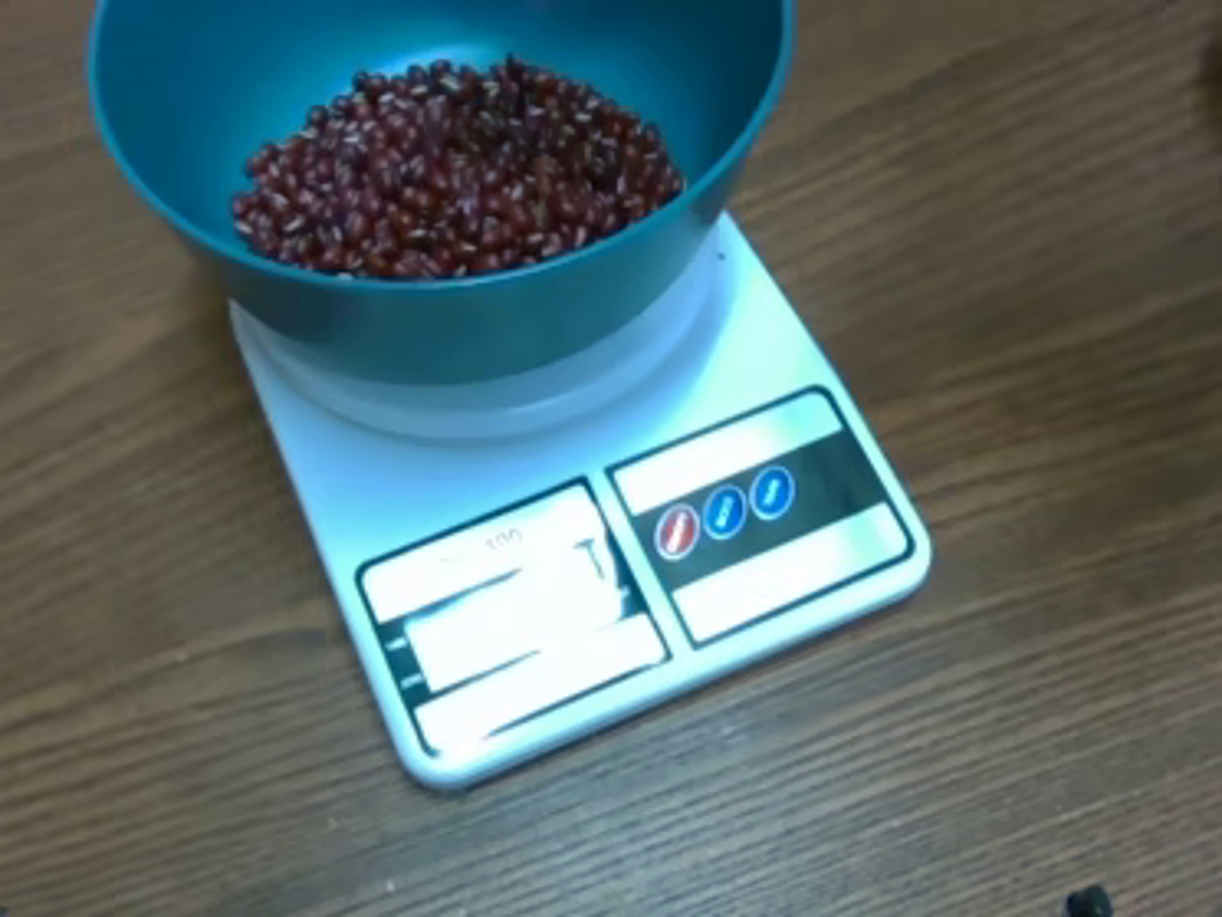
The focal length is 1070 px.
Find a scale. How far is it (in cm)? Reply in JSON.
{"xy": [606, 524], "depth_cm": 28.7}
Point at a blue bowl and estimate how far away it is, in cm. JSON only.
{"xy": [211, 70], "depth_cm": 28.9}
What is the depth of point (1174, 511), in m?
0.305
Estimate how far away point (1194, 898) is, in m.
0.261
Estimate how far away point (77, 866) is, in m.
0.275
